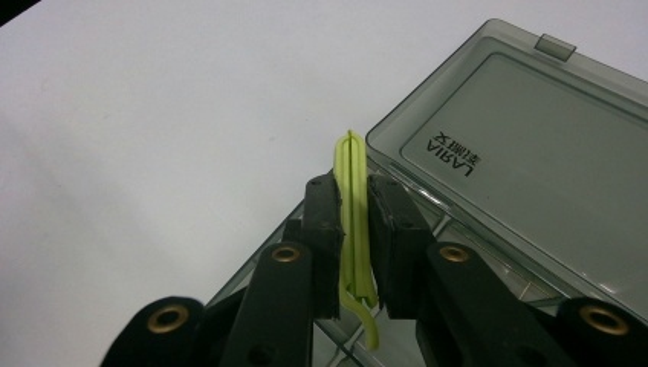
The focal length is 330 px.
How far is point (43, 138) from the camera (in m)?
0.217
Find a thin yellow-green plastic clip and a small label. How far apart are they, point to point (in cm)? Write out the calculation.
Thin yellow-green plastic clip: at (349, 165), depth ≈ 9.0 cm
Small label: at (447, 149), depth ≈ 17.5 cm
Offset in the image plane ≈ 6.0 cm
Depth offset = 17.5 - 9.0 = 8.5 cm
Total distance = √(offset in the image plane² + depth offset²) = √(6.0² + 8.5²) = 10.4 cm
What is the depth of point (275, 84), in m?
0.215
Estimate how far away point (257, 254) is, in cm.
17.1
